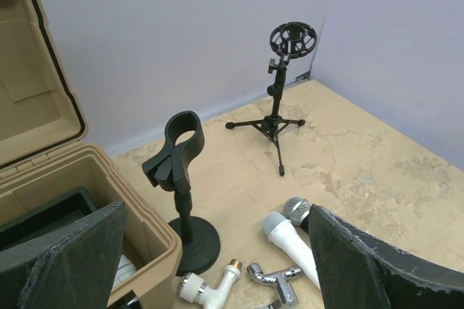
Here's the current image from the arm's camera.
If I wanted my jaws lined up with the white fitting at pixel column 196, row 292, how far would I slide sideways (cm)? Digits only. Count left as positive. 4.7
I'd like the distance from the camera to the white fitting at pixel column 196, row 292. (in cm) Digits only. 45.4
